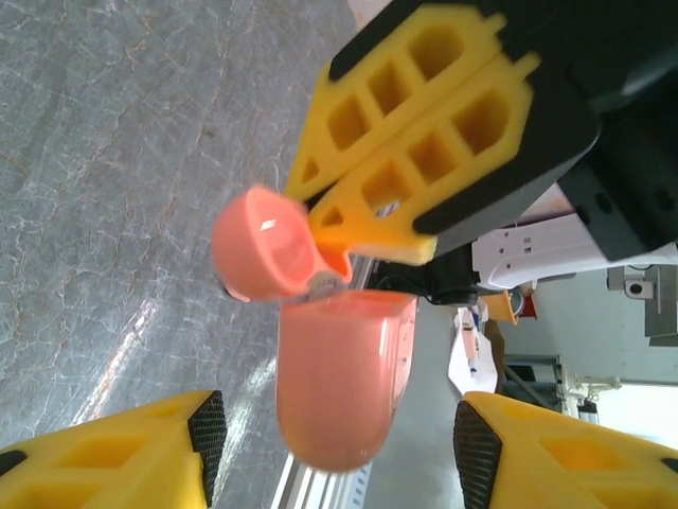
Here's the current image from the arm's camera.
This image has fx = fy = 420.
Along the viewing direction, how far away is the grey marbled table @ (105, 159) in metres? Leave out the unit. 0.252
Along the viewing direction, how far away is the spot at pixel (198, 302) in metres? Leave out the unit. 0.303
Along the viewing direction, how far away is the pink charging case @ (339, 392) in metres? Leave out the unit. 0.074
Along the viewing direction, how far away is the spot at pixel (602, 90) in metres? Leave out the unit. 0.072
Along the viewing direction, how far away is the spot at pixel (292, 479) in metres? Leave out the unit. 0.373
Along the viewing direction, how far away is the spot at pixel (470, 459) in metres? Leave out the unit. 0.079
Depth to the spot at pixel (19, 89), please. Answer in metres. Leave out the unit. 0.216
